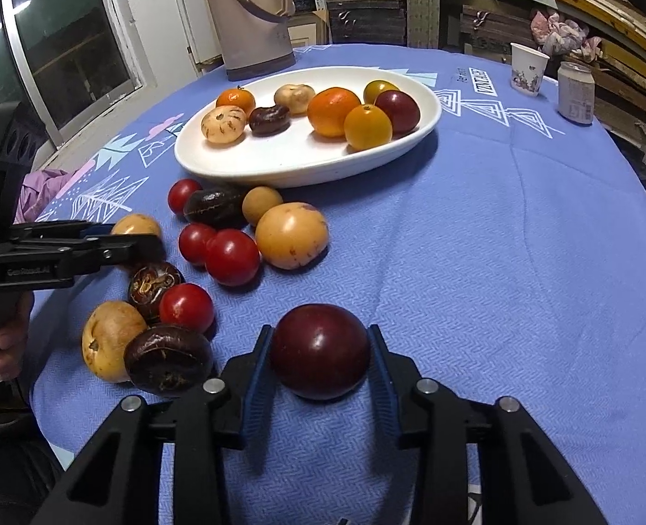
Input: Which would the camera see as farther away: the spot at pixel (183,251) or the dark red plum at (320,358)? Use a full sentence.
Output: From the camera's viewpoint, the farther of the spot at pixel (183,251) and the dark red plum at (320,358) is the spot at pixel (183,251).
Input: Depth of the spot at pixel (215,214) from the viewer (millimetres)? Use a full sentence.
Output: The depth of the spot at pixel (215,214) is 167 millimetres.
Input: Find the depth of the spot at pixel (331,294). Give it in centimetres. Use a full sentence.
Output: Along the camera's viewing axis, the spot at pixel (331,294) is 14.5 centimetres out.
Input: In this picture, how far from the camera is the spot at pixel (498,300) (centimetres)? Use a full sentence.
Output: The camera sees the spot at pixel (498,300) at a depth of 12.7 centimetres.
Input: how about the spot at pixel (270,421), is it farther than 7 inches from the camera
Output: no
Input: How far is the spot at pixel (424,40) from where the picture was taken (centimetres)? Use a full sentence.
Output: The distance from the camera to the spot at pixel (424,40) is 97.7 centimetres.
